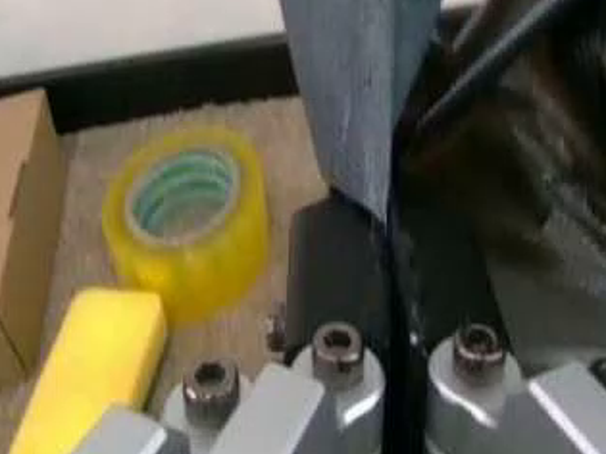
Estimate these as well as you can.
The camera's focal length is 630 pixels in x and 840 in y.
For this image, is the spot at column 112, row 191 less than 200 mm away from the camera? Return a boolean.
False
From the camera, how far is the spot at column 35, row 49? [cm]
~54.4 cm.
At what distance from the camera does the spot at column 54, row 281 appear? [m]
~0.486 m.
